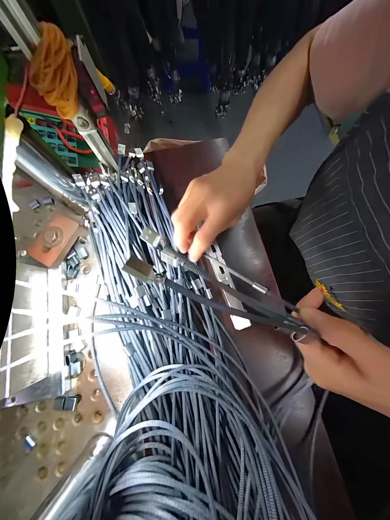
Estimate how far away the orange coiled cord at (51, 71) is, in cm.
16.6
